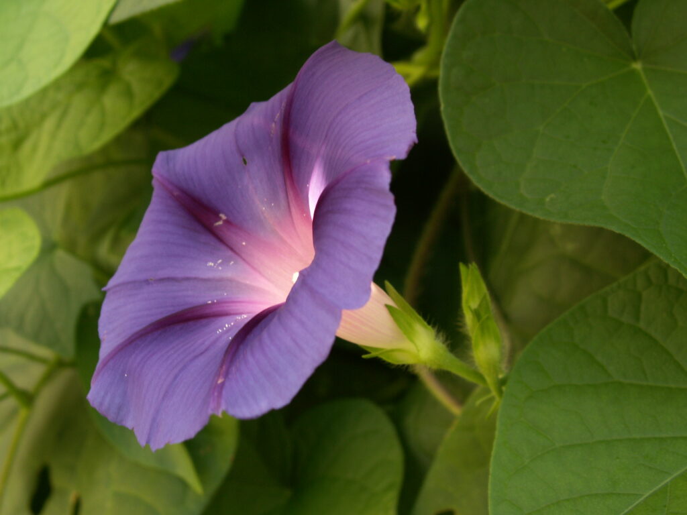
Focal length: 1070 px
### In this photo, does the green sepal at (x=482, y=326) lie less than 8 inches from the point the shot was taken from?
yep

### Which of the surface at (x=624, y=165) or the surface at (x=249, y=434) is the shorter distance from the camera? Tell me briefly.
Closer: the surface at (x=624, y=165)

### Please tell me the depth of the surface at (x=505, y=166) as seen from the camera. Tell me briefly.
5.9 inches from the camera.

### Compute the depth of the surface at (x=231, y=274) in camera coordinates. Answer in a sentence.
It's 6.2 inches away.

### Tell me the distance between the green sepal at (x=482, y=326) and the surface at (x=231, y=274). Tell me briefly.
Straight line: 1.5 inches.

### Can you estimate how far the surface at (x=624, y=165) is from the surface at (x=505, y=166)? Tell me briefly.
Close to 0.6 inches.

